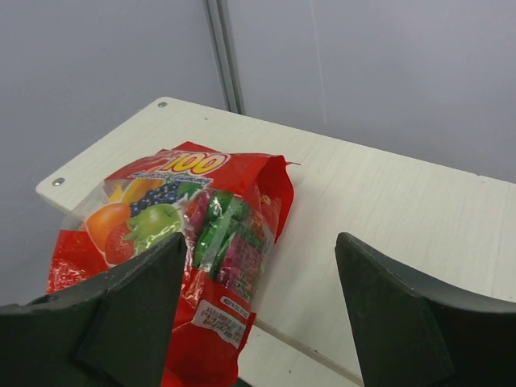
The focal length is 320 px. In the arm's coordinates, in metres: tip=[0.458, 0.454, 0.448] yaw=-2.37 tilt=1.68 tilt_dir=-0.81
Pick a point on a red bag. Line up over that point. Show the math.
Red bag: pixel (226, 201)
Spot straight below the gripper: (273, 317)
Error right in the image ≈ -0.020 m
Error up in the image ≈ 0.039 m
Image right, in the arm's axes = (cos(yaw), sin(yaw)) = (cos(-2.37), sin(-2.37)) = (-0.717, -0.697)
Image up, in the arm's axes = (-sin(yaw), cos(yaw)) = (0.697, -0.717)
Move = error right × image right + error up × image up = -0.020 × (-0.717, -0.697) + 0.039 × (0.697, -0.717) = (0.042, -0.014) m
New position = tip + move = (0.458, 0.454) + (0.042, -0.014) = (0.500, 0.440) m
Distance to move = √(0.042² + (-0.014)²) = 0.044 m
Already lined up (within 0.02 m)? 0.044 ≥ 0.02, so no
